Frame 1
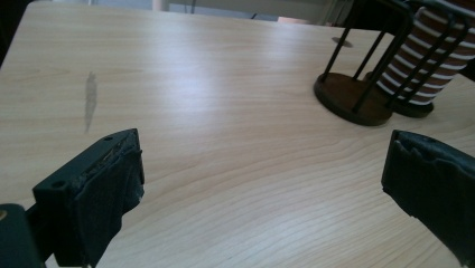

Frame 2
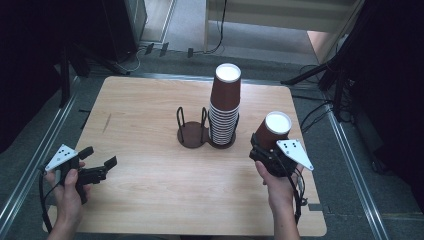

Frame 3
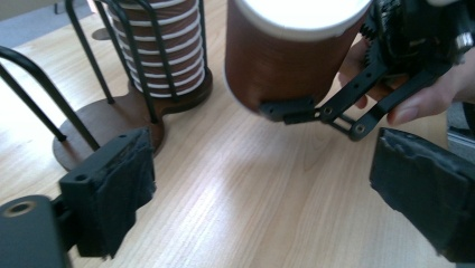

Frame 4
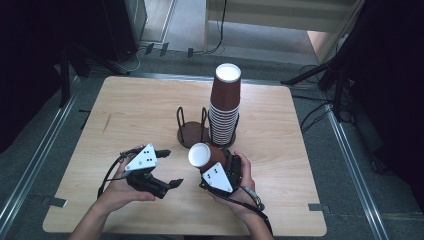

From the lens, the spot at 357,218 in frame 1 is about 7.8 in away.
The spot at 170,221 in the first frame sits 6.4 in from the camera.
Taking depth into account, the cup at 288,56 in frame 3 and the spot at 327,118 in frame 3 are 2.1 in apart.
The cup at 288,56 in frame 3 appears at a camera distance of 5.0 in.
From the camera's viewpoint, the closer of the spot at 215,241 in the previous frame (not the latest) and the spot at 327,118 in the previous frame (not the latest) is the spot at 327,118 in the previous frame (not the latest).
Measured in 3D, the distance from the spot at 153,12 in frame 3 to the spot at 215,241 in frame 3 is 7.6 in.
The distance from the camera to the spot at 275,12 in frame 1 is 66.4 in.
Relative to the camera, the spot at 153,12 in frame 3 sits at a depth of 7.8 in.
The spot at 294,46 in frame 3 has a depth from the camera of 4.7 in.
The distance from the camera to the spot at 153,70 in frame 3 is 9.9 in.
